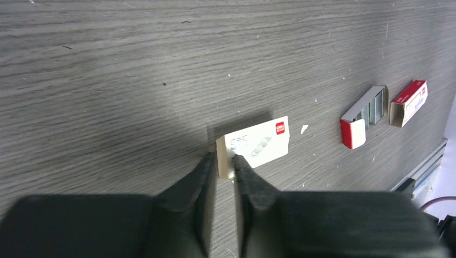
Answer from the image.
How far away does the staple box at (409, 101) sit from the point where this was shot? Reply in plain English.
In camera coordinates, the staple box at (409, 101) has a depth of 11.8 inches.

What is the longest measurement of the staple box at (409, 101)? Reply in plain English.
The actual length of the staple box at (409, 101) is close to 2.8 inches.

